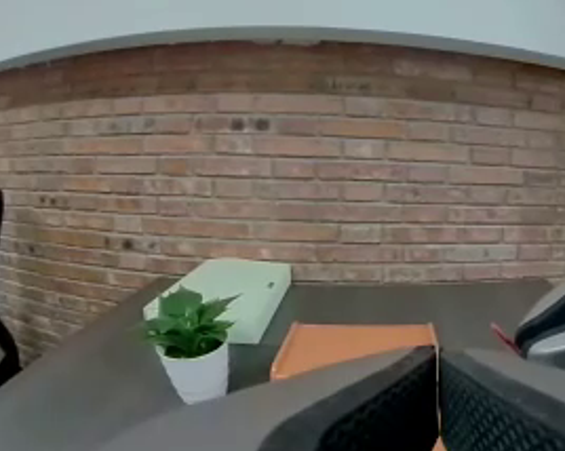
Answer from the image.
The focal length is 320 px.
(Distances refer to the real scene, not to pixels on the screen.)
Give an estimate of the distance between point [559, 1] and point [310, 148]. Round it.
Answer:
It comes to 81 cm.
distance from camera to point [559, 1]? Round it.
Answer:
49 cm, roughly.
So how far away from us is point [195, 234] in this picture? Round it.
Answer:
Somewhere near 104 cm.
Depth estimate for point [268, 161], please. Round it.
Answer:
Approximately 94 cm.
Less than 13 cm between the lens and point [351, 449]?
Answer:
yes
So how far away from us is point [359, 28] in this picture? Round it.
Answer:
Close to 67 cm.
